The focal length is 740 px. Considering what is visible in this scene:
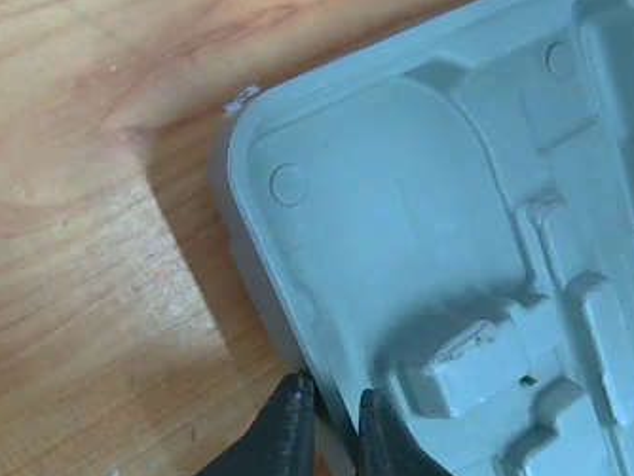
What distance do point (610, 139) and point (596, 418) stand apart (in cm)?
7.4

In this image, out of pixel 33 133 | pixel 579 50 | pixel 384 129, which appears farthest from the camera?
pixel 579 50

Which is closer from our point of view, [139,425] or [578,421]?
[139,425]

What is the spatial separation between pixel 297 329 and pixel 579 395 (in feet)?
0.271

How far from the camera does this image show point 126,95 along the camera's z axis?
143 mm

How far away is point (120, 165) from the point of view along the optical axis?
0.143 m

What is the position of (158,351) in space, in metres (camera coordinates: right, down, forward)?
(-0.032, 0.023, 0.148)

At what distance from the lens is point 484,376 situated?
0.526ft

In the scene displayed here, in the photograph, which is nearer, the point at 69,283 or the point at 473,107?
the point at 69,283

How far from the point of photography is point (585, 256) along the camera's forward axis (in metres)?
0.192

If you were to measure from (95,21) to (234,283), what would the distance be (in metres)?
0.056

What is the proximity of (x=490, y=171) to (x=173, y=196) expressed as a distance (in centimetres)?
7.6

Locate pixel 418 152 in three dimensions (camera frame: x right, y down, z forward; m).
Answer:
(0.023, -0.019, 0.168)

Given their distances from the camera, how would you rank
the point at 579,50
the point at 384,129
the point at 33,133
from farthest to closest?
the point at 579,50, the point at 384,129, the point at 33,133

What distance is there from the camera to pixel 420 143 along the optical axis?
16.8cm

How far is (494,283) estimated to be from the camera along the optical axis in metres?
0.179

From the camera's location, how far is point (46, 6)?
136 mm

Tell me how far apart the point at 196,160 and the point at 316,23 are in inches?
1.57

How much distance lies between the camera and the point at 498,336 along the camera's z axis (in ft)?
0.533

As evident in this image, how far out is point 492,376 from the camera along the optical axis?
162 mm

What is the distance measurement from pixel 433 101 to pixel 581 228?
0.056 meters

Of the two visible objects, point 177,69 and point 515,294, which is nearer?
point 177,69

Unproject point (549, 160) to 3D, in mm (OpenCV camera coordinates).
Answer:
(58, -19, 185)
